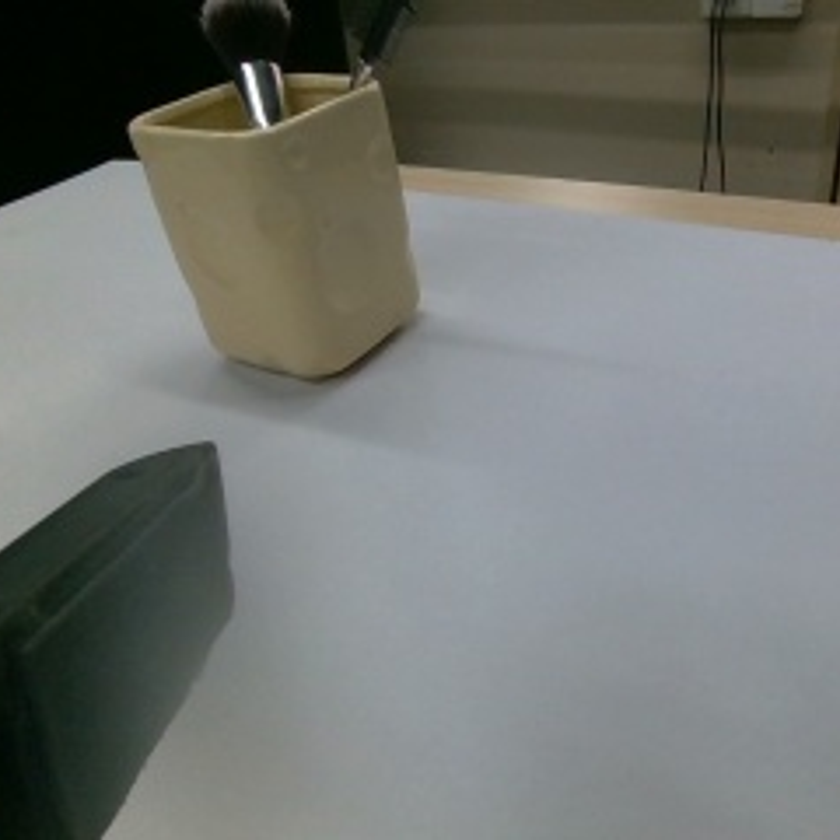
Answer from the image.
To pick up the cup, how wide is it across?
(a) 9.6 cm
(b) 4.0 cm
(c) 6.2 cm
a
